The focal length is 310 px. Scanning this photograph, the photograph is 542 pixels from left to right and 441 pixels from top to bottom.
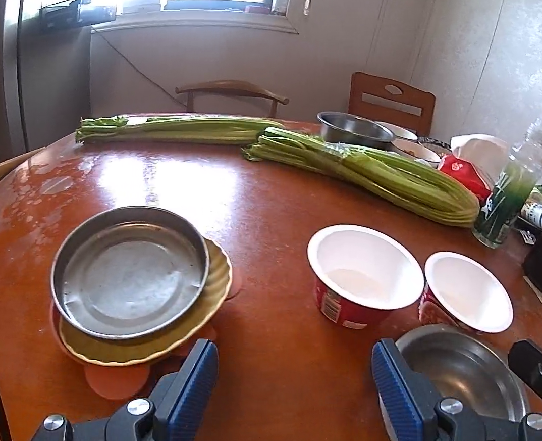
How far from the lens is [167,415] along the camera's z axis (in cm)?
6.9

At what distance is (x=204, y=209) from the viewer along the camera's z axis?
394mm

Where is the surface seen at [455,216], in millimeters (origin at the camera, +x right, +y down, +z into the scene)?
(293, -14, 434)

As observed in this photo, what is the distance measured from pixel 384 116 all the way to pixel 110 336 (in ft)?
4.326

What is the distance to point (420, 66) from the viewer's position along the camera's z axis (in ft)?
4.252

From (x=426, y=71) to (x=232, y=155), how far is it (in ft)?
4.096

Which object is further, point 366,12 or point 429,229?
point 366,12

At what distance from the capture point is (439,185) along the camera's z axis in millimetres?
448

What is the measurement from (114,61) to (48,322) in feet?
4.311

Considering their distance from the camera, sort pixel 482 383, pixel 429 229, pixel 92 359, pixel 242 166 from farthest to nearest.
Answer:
pixel 242 166 > pixel 429 229 > pixel 482 383 > pixel 92 359

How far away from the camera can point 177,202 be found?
399 mm

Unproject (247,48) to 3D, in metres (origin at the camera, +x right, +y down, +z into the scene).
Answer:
(-0.117, -0.767, 1.229)

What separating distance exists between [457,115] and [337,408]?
129.1 centimetres

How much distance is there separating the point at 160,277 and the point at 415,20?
1631 mm

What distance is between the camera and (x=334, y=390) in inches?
8.36

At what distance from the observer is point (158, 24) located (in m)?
1.088

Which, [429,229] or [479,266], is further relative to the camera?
[429,229]

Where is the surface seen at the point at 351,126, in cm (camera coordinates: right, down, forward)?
(17.3, -21.4, 65.3)

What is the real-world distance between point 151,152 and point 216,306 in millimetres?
407

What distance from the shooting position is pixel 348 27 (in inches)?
47.74

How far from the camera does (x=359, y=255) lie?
1.017 ft

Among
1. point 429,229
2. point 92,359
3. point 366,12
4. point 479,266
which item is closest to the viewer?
point 92,359

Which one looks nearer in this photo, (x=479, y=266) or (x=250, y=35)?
(x=479, y=266)
